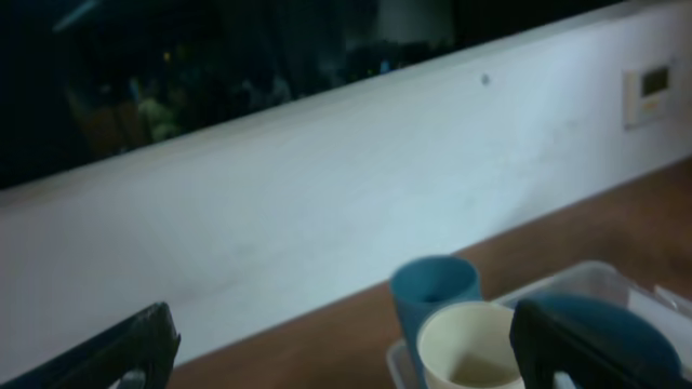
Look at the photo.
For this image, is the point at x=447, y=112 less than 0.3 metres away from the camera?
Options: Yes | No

No

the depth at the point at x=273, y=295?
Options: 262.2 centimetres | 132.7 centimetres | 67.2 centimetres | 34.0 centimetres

67.2 centimetres

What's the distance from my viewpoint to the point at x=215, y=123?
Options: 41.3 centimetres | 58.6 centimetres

58.6 centimetres

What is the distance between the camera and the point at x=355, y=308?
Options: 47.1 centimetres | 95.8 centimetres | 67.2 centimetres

67.2 centimetres

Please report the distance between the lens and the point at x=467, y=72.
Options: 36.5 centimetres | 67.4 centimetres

67.4 centimetres

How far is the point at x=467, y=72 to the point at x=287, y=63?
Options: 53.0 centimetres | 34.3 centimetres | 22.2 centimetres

34.3 centimetres

